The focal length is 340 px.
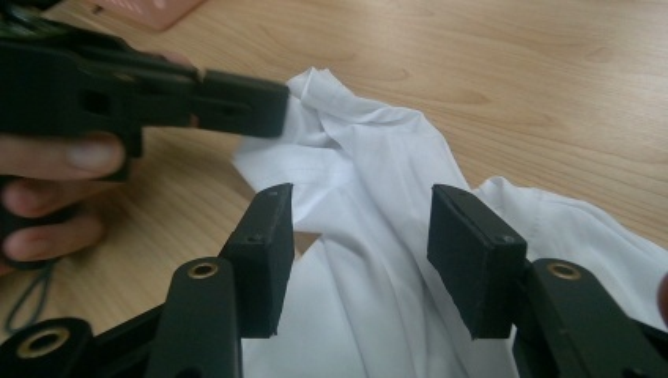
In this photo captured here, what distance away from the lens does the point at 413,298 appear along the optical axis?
0.125 meters

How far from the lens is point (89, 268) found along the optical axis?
0.183m

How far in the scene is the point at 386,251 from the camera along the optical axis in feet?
0.473

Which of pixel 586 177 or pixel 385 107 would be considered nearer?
pixel 586 177

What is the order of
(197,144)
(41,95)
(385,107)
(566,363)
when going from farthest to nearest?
1. (197,144)
2. (385,107)
3. (41,95)
4. (566,363)

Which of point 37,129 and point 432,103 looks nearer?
point 37,129

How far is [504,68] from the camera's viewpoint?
0.649ft

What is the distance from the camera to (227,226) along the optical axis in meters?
0.179

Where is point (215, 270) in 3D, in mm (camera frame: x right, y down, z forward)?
(-23, 16, 67)

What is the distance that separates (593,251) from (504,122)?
0.076 m

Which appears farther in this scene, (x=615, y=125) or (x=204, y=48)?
(x=204, y=48)

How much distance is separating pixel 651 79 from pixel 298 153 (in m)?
0.185

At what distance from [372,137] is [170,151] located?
0.428ft

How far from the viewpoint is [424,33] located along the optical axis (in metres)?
0.228

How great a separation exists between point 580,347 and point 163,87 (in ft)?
0.535

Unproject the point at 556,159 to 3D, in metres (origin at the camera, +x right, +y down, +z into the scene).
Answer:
(0.106, -0.014, 0.161)

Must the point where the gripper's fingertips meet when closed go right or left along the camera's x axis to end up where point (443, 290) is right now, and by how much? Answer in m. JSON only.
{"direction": "right", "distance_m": 0.030}

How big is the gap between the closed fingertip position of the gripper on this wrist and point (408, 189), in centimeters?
5.0

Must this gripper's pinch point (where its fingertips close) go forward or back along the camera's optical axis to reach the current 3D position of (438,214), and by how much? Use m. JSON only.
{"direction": "back", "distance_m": 0.019}

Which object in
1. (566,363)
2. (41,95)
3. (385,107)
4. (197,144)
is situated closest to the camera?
(566,363)

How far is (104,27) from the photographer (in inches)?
13.01

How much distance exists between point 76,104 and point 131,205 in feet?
0.321

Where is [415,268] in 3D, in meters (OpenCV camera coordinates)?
(0.032, 0.032, 0.135)

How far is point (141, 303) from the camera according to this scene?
0.166 m

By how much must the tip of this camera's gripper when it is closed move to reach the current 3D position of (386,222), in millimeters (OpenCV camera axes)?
(15, 9, 43)

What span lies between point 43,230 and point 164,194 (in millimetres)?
59

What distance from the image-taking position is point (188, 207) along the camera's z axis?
7.52 inches
